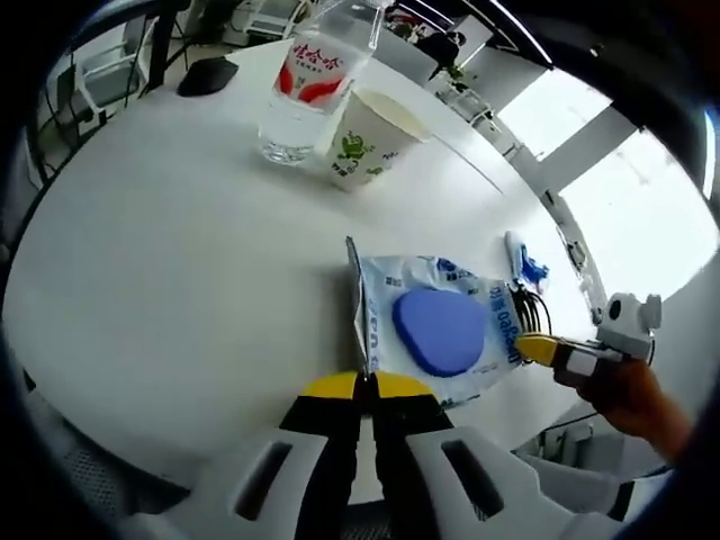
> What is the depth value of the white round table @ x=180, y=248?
around 0.112 meters
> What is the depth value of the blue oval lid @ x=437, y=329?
around 0.168 meters
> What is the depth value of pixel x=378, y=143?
around 0.159 meters
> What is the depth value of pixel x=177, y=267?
around 0.106 meters
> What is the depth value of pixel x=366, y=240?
around 0.194 meters
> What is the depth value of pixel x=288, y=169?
around 0.184 meters
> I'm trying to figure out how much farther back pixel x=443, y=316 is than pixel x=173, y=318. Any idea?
around 0.082 meters
